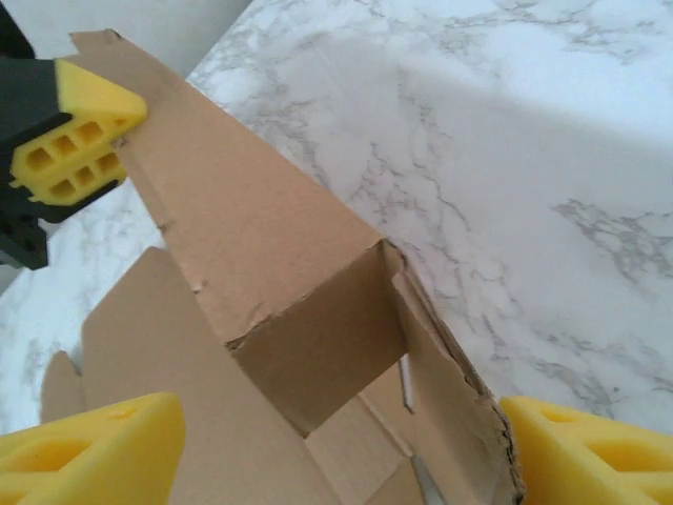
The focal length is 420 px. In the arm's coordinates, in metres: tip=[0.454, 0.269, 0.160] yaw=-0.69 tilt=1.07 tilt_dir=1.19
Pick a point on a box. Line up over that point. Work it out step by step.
Box: pixel (279, 315)
Spot straight below the gripper: (481, 468)
Gap right in the image ~ -0.009 m
Gap up in the image ~ 0.021 m
Image right, in the arm's axes = (cos(yaw), sin(yaw)) = (cos(-0.69), sin(-0.69)) = (0.771, -0.637)
Image up, in the arm's axes = (-sin(yaw), cos(yaw)) = (0.637, 0.771)
Move = gap right * image right + gap up * image up = -0.009 * (0.771, -0.637) + 0.021 * (0.637, 0.771) = (0.006, 0.022) m
Goal = tip + move = (0.454, 0.269) + (0.006, 0.022) = (0.460, 0.291) m
Distance to move = sqrt(0.006**2 + 0.022**2) = 0.023 m
Lined up before moving (within 0.02 m)? 0.023 >= 0.02, so no
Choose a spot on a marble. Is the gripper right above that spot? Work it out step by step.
Marble: pixel (496, 134)
Spot straight below the gripper: (481, 468)
Gap right in the image ~ 0.048 m
Gap up in the image ~ 0.200 m
Image right, in the arm's axes = (cos(yaw), sin(yaw)) = (cos(-0.69), sin(-0.69)) = (0.771, -0.637)
Image up, in the arm's axes = (-sin(yaw), cos(yaw)) = (0.637, 0.771)
Move = gap right * image right + gap up * image up = 0.048 * (0.771, -0.637) + 0.200 * (0.637, 0.771) = (0.164, 0.124) m
Goal = tip + move = (0.454, 0.269) + (0.164, 0.124) = (0.618, 0.393) m
Distance to move = sqrt(0.164**2 + 0.124**2) = 0.206 m
Lined up (within 0.02 m)? 0.206 >= 0.02, so no
